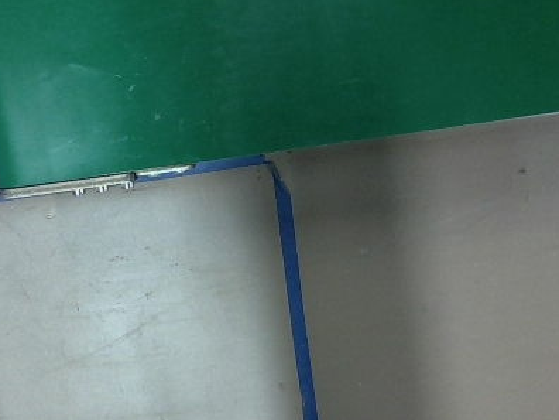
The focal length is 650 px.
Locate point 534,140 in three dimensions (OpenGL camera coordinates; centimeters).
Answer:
(16.9, 4.6, -45.0)

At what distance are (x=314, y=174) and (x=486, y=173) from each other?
0.116m

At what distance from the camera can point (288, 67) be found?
1.187 feet

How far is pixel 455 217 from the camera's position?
0.456m

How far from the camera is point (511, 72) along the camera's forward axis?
36.9cm

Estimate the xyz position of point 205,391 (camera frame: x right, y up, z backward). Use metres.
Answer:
(-0.053, -0.129, -0.465)

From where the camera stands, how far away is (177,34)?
1.164 ft

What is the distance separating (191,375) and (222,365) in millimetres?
23

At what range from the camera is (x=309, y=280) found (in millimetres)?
456

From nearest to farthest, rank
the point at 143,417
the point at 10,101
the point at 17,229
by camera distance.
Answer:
the point at 10,101
the point at 17,229
the point at 143,417

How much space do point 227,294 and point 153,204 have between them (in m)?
0.081

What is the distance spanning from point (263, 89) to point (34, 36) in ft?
0.420

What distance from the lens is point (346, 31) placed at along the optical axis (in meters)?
0.361

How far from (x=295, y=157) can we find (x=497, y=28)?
0.145m

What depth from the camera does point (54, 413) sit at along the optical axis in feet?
1.508

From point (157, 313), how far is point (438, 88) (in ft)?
0.776

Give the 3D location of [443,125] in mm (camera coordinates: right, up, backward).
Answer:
(91, 47, -371)

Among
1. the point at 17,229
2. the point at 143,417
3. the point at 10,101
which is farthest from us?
the point at 143,417

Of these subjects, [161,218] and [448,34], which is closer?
[448,34]

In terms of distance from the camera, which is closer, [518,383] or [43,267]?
[43,267]

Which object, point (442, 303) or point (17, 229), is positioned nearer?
point (17, 229)

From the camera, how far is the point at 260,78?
0.362 m

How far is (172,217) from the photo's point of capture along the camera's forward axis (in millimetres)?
441
